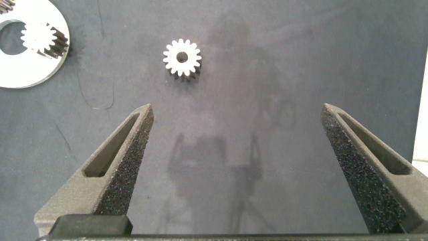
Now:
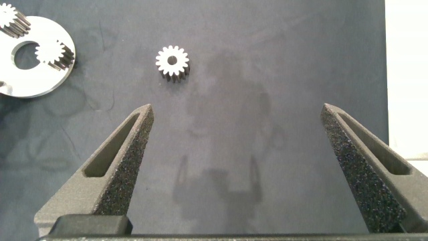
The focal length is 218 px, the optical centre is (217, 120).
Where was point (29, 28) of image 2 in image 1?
[13, 3]
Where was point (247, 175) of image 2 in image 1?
[256, 189]
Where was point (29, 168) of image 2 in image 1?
[21, 168]
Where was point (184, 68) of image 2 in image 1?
[196, 68]
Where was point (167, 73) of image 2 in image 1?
[176, 72]
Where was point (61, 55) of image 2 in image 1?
[52, 42]
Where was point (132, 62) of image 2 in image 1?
[135, 53]
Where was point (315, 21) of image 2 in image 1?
[350, 17]
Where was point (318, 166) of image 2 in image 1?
[333, 184]
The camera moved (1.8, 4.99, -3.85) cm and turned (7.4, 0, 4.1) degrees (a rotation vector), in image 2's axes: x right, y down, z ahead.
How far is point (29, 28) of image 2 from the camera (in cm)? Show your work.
Same point in image 1: (13, 3)
Lens distortion: small
Without the rotation = (13, 3) rotated by (-7.4, 0, -4.1) degrees = (17, 51)
Disparity in y = 51 - 28 = 23 px
Pixels from centre = 51 - 120 = -69 px
Depth = (focal length * move down - pixels from centre * move ahead) / disparity = (218 * 4.99 - (-69) * (-3.85)) / 23 = (1087.82 - 265.65) / 23 = 822.17 / 23 = 35.7 cm
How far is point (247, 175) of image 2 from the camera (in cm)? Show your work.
Same point in image 1: (256, 189)
Lens distortion: small
Without the rotation = (256, 189) rotated by (-7.4, 0, -4.1) degrees = (264, 218)
Disparity in y = 218 - 175 = 43 px
Pixels from centre = 218 - 120 = 98 px
Depth = (focal length * move down - pixels from centre * move ahead) / disparity = (218 * 4.99 - 98 * (-3.85)) / 43 = (1087.82 - (-377.3)) / 43 = 1465.12 / 43 = 34.1 cm
